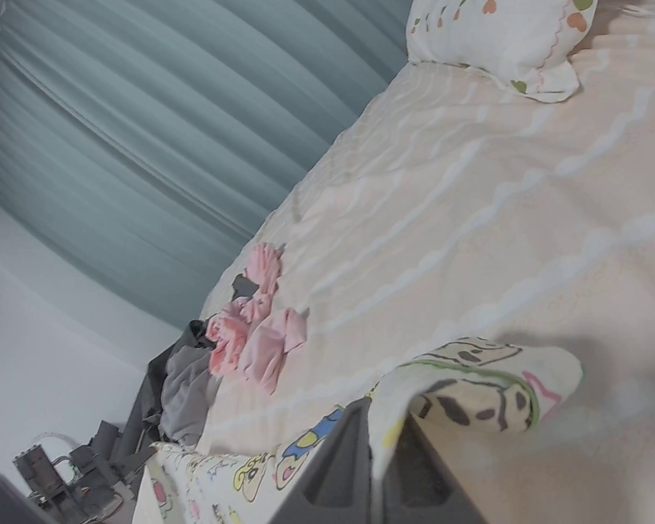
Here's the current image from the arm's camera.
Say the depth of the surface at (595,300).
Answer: About 9.7 cm.
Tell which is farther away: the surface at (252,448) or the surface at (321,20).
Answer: The surface at (321,20) is further.
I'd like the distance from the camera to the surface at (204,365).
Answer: Roughly 59.4 cm from the viewpoint.
